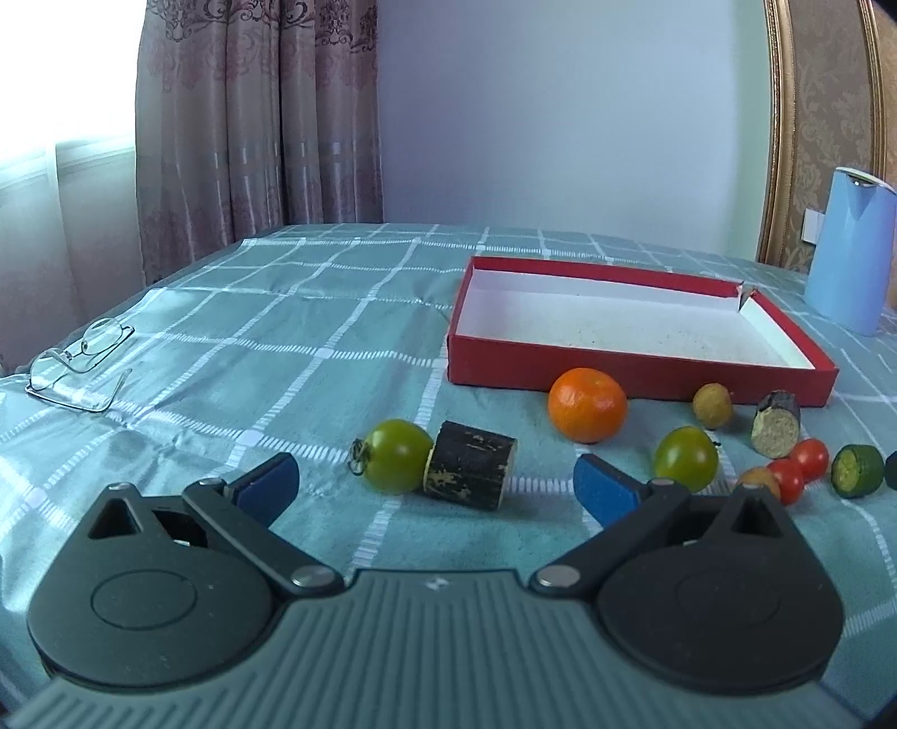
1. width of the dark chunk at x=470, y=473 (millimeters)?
32 mm.
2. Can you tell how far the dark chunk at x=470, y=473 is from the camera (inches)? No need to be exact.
6 in.
